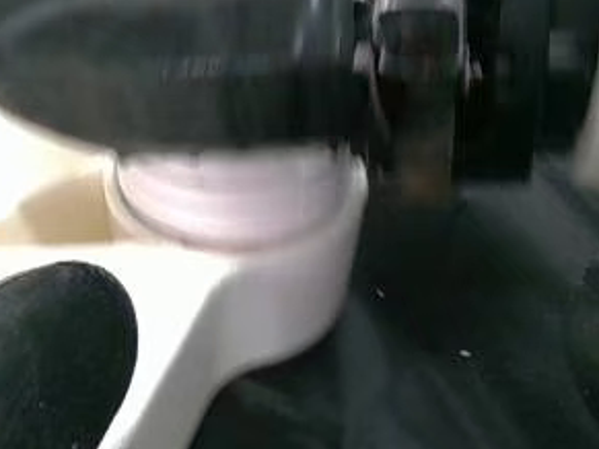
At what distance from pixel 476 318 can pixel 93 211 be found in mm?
96

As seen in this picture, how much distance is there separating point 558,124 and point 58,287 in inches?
3.02

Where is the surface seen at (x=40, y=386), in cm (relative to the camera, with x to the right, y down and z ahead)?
(-2.4, 1.5, 7.5)

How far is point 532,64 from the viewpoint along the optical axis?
11.7 cm

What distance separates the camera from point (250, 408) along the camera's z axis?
0.18 metres

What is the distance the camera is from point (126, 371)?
101 millimetres

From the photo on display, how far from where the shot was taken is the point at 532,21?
116 millimetres

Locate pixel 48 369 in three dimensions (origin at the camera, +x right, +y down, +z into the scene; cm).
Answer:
(-2.4, 1.4, 7.7)

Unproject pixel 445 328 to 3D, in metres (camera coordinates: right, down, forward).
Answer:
(0.035, 0.025, 0.202)

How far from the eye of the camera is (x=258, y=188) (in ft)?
0.53

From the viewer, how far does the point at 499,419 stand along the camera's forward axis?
0.18m

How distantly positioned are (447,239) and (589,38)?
112 millimetres

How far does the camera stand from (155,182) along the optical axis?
6.49 inches

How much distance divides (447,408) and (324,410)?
28 mm

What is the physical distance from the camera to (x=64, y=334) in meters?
0.08

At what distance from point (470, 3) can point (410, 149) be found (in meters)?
0.02

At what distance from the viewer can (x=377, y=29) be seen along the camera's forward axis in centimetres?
11.2
